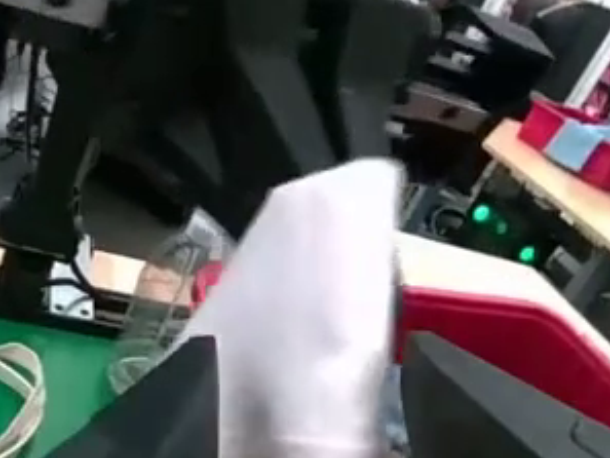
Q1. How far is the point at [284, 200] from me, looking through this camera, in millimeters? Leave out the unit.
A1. 137

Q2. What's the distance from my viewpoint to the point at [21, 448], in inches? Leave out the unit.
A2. 22

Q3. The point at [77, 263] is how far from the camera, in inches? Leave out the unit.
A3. 29

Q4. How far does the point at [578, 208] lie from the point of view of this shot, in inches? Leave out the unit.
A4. 113

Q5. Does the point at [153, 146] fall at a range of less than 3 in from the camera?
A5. Nope

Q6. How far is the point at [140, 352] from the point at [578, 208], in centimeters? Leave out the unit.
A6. 255

